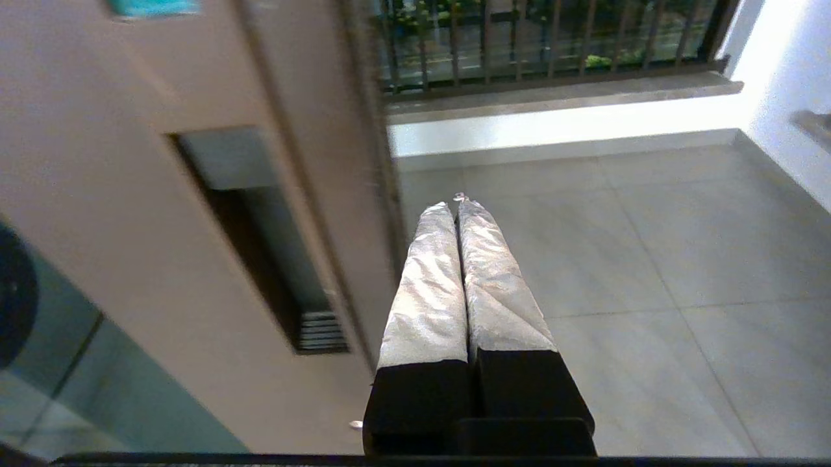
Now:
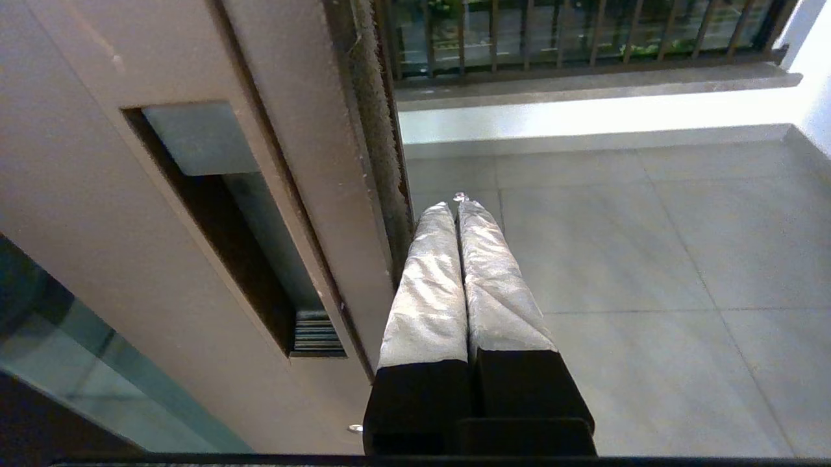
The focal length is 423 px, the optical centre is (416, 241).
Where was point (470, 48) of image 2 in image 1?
[438, 63]
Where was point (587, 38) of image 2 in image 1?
[544, 52]
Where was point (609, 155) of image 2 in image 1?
[571, 164]
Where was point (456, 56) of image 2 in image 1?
[422, 71]
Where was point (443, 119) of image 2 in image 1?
[410, 133]
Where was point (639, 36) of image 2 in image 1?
[593, 49]
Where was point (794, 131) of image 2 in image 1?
[742, 135]
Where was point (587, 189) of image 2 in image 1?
[551, 196]
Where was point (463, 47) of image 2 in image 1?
[425, 62]
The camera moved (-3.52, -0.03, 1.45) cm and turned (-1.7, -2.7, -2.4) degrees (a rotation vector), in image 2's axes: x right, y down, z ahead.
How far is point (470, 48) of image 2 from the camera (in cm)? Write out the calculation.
Match in image 1: (438, 63)
Lens distortion: small
With the camera's turn undone = (438, 63) rotated by (1.7, 2.7, 2.4) degrees = (466, 49)
Parallax in x = 466 - 470 = -4 px, too small to triangulate
Depth: about 173.5 cm
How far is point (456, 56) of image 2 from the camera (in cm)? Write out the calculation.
Match in image 1: (422, 71)
Lens distortion: small
With the camera's turn undone = (422, 71) rotated by (1.7, 2.7, 2.4) degrees = (450, 57)
Parallax in x = 450 - 456 = -6 px, too small to triangulate
Depth: about 176.2 cm
